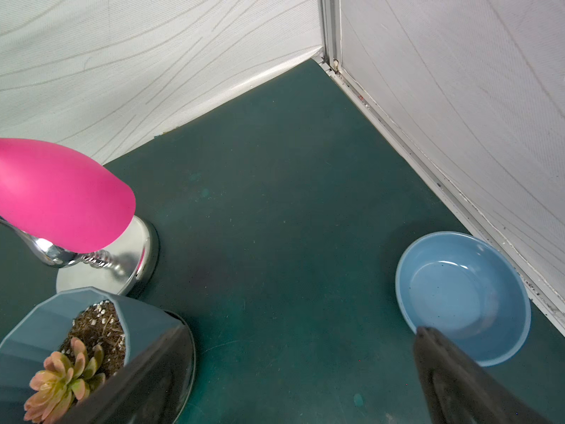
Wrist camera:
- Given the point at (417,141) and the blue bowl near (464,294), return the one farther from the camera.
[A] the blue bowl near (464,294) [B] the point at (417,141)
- B
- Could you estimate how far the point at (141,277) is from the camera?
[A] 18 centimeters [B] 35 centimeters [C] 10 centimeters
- B
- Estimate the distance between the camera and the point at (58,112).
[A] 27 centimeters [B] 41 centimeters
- B
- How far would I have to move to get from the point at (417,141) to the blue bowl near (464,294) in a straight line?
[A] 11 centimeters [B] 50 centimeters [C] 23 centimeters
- C
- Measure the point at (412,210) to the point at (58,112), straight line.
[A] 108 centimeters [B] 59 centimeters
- B
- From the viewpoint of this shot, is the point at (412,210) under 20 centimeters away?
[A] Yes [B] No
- B
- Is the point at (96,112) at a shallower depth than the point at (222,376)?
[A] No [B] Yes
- A
